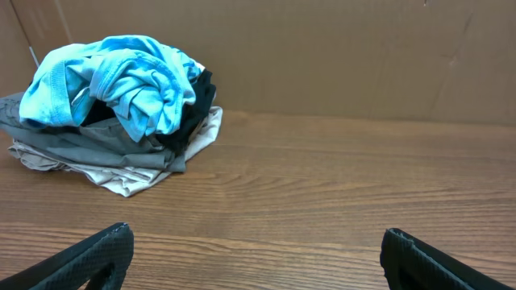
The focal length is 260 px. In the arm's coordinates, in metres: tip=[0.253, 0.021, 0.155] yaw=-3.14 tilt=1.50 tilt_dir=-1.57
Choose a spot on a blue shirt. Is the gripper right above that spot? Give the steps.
Blue shirt: at (121, 80)
Spot straight below the gripper: below the image
Offset right in the image ≈ -0.169 m
Offset up in the image ≈ 0.250 m
Image right, in the arm's axes = (cos(yaw), sin(yaw)) = (cos(-3.14), sin(-3.14)) = (-1.000, -0.002)
Image up, in the arm's axes = (-sin(yaw), cos(yaw)) = (0.002, -1.000)
Move = offset right · image right + offset up · image up = -0.169 · (-1.000, -0.002) + 0.250 · (0.002, -1.000) = (0.170, -0.250) m
New position = tip + move = (0.253, 0.021) + (0.170, -0.250) = (0.423, -0.229) m
Length of the move = √(0.170² + (-0.250)²) = 0.302 m
Lined up (within 0.02 m)? 0.302 ≥ 0.02, so no
